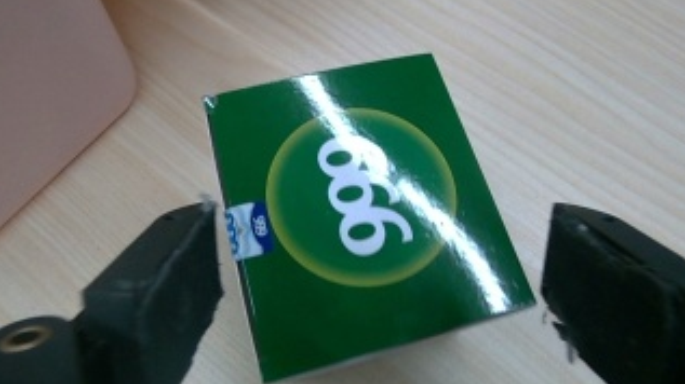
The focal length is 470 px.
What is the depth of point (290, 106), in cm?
14.4
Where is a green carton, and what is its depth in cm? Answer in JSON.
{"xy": [379, 266], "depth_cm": 12.7}
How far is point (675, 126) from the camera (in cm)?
24.2
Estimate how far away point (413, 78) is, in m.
0.151
